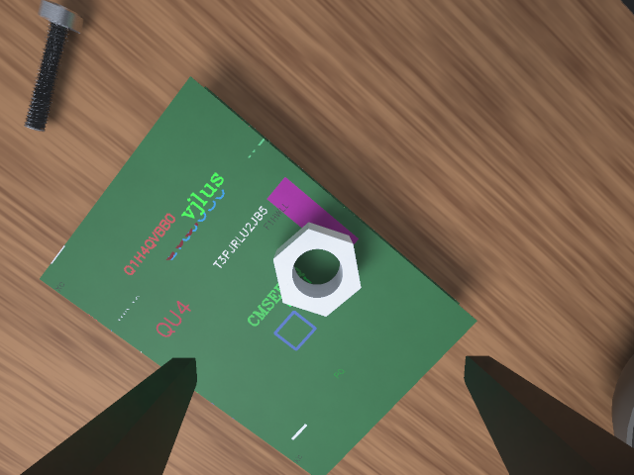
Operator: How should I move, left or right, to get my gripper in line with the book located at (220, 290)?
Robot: Left.
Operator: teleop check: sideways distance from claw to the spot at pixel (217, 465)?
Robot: Left by 7.0 centimetres.
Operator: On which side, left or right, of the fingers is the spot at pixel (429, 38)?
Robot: Right.
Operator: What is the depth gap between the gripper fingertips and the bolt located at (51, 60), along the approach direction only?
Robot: 11.2 centimetres.
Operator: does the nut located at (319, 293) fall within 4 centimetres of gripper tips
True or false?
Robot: False.
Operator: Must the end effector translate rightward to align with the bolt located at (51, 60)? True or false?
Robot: False.
